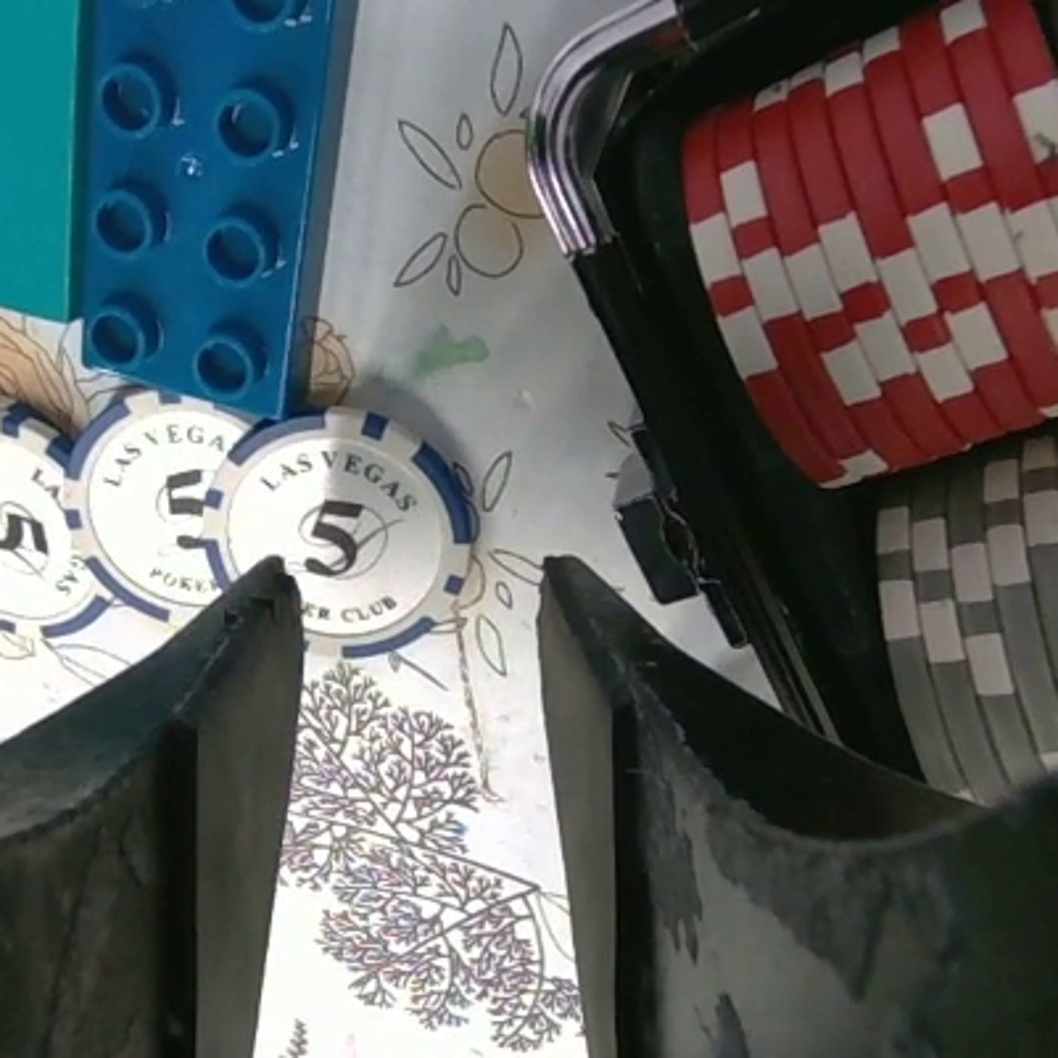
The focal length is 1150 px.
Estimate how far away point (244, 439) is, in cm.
16.4
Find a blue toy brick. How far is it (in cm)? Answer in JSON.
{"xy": [222, 9], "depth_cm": 13.6}
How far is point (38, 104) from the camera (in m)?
0.146
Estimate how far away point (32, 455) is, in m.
0.176
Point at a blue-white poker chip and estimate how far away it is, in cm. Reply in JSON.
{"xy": [333, 497], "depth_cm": 16.5}
